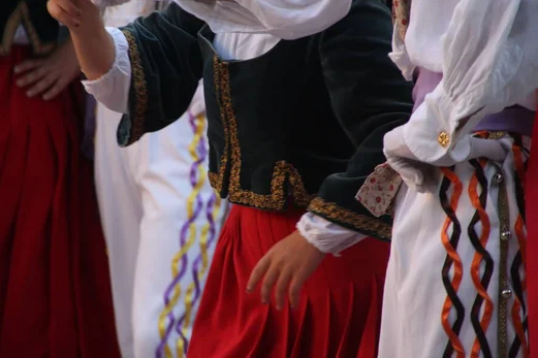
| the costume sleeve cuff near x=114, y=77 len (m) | 0.11 |
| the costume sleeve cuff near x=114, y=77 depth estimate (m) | 2.21 |
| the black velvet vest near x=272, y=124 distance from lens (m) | 2.16 |
